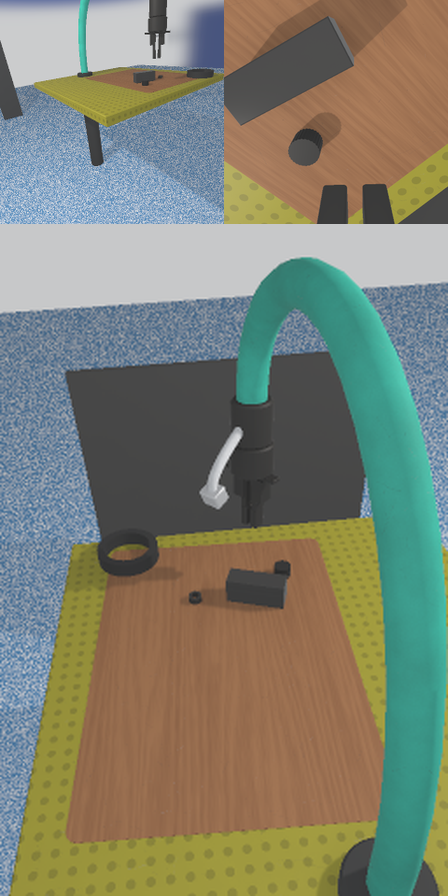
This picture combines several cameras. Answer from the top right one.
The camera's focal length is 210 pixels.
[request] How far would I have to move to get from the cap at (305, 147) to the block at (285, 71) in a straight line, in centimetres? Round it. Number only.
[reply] 7
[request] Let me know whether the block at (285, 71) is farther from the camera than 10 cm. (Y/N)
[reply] Y
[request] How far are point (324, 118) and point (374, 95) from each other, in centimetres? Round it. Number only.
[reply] 5
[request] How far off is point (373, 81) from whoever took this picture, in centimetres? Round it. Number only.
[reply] 17
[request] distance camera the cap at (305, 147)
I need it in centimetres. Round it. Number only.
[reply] 18
